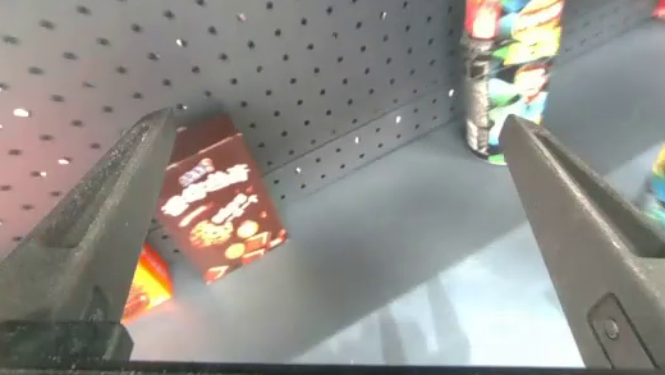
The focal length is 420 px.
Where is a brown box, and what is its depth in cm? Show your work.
Pixel: (218, 215)
Edges: (161, 222), (259, 173)
Size in pixels = √((259 − 161)² + (222 − 173)²) = 110 px
True size ≈ 8.9 cm
Depth = focal length × true size / size in pixels = 420 × 8.9 / 110 = 34.0 cm
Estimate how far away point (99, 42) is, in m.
0.291
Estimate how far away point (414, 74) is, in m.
0.440
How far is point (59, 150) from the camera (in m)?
0.320
